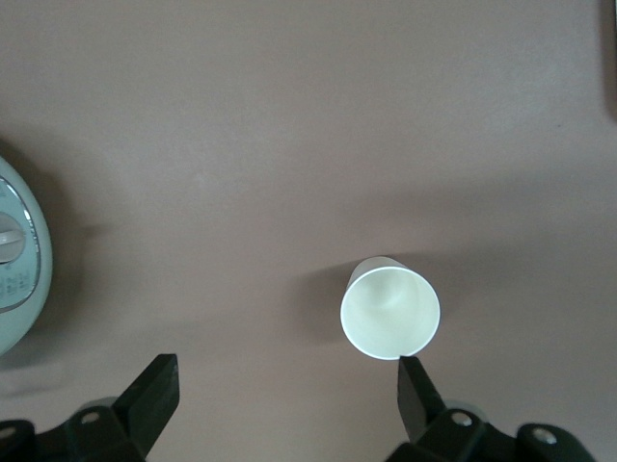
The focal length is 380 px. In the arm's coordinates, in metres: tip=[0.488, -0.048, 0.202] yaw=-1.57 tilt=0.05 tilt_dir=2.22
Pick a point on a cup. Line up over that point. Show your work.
Cup: pixel (388, 305)
Where the gripper would land: (310, 271)
Gap right in the image ~ 0.079 m
Gap up in the image ~ -0.035 m
Image right, in the arm's axes = (cos(yaw), sin(yaw)) = (cos(-1.57), sin(-1.57)) = (0.001, -1.000)
Image up, in the arm's axes = (-sin(yaw), cos(yaw)) = (1.000, 0.001)
Move = gap right * image right + gap up * image up = 0.079 * (0.001, -1.000) + (-0.035) * (1.000, 0.001) = (-0.035, -0.079) m
Target = tip + move = (0.488, -0.048) + (-0.035, -0.079) = (0.453, -0.127) m
Length of the move = sqrt((-0.035)**2 + (-0.079)**2) = 0.086 m
Lined up before the move (within 0.02 m)? 0.086 >= 0.02, so no
